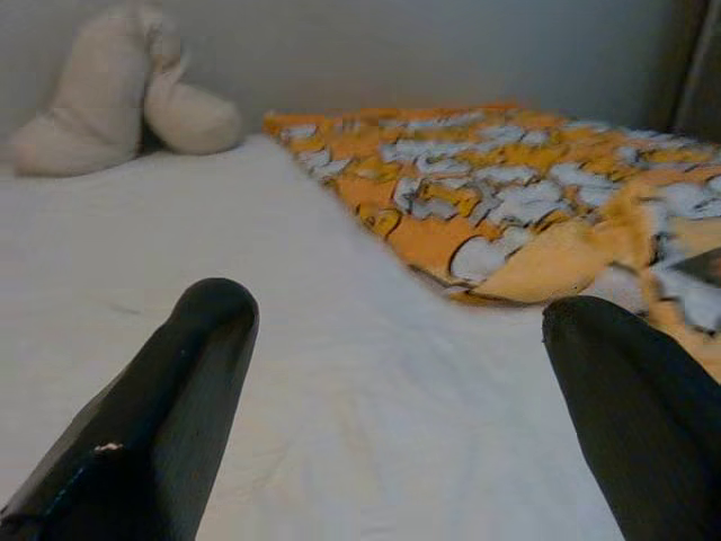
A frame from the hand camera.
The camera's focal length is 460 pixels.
In the comparison between the surface at x=617, y=276 and the surface at x=86, y=290, the closer to the camera is the surface at x=617, y=276.
The surface at x=595, y=242 and the surface at x=175, y=105 sit about 0.867 m from each other.
From the lens, the surface at x=445, y=216 is about 0.624 m away.
The depth of the surface at x=566, y=291 is 0.444 m.
The vector from the surface at x=86, y=290 to the surface at x=445, y=216 has a length of 0.449 m.
From the viewpoint of this photo, the surface at x=357, y=425 is 0.328 m away.
Relative to the camera, the surface at x=595, y=242 sits at a depth of 0.464 m.
From the viewpoint of this photo, the surface at x=175, y=105 is 0.955 m away.
